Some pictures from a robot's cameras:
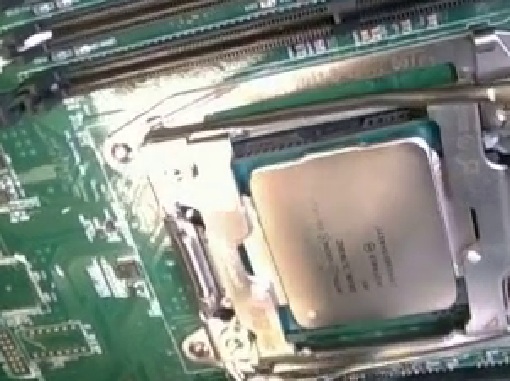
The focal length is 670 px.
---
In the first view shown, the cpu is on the right.
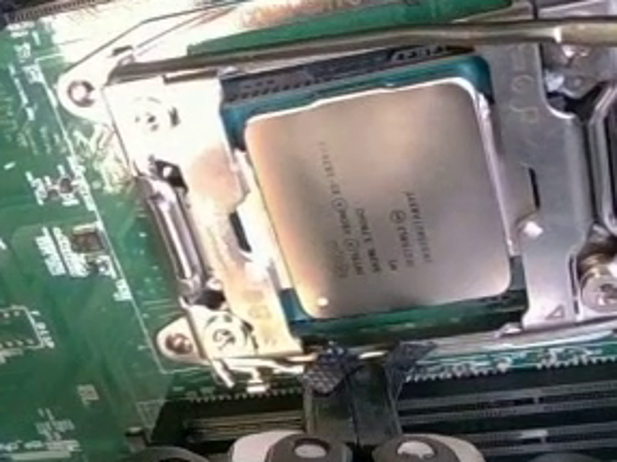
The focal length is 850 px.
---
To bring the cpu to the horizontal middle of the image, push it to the left.
